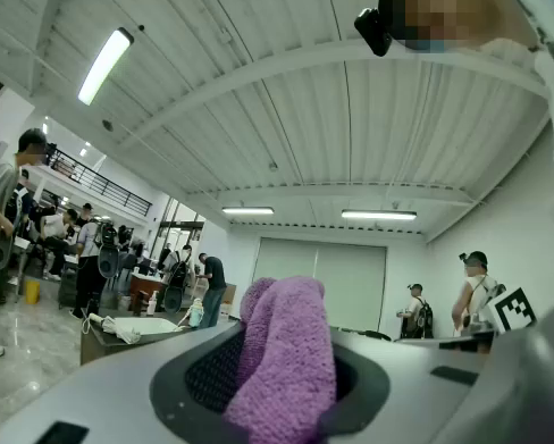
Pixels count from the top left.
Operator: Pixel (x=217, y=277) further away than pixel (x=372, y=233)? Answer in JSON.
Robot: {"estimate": false}
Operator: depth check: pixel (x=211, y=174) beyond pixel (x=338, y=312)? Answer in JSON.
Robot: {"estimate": false}
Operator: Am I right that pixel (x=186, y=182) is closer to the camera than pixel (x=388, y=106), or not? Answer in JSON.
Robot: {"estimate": false}
